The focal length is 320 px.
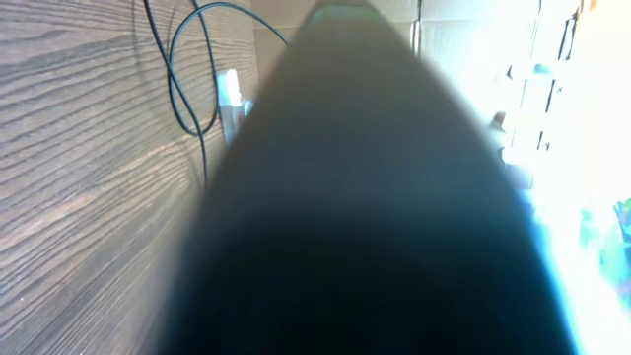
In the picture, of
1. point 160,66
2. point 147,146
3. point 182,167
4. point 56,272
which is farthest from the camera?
point 182,167

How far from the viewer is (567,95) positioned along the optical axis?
899 mm

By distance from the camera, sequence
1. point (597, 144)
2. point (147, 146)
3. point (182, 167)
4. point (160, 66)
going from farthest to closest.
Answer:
point (597, 144)
point (182, 167)
point (160, 66)
point (147, 146)

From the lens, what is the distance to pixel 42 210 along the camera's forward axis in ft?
0.719

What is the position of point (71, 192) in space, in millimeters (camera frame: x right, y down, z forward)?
(-188, 11, 243)

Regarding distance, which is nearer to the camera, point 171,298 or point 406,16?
point 171,298

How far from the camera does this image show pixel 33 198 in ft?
0.695

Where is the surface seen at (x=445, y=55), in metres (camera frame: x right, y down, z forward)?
(0.353, -0.336, 0.874)

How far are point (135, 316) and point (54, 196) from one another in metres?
0.154

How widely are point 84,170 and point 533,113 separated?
1075 millimetres

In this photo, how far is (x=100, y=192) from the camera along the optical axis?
0.274 meters

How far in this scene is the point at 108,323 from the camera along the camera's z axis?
28.0 centimetres

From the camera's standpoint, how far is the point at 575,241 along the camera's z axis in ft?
3.578

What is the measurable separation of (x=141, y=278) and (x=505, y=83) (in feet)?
3.229

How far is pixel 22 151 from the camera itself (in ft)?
0.673

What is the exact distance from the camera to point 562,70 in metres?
0.874

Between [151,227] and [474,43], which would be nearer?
[151,227]

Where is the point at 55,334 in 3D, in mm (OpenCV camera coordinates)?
(-186, 112, 226)

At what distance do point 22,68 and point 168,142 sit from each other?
0.186 meters

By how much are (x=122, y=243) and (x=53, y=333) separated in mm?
92

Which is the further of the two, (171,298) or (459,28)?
(459,28)

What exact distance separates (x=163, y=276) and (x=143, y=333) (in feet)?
0.207

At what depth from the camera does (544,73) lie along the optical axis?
2.887 feet
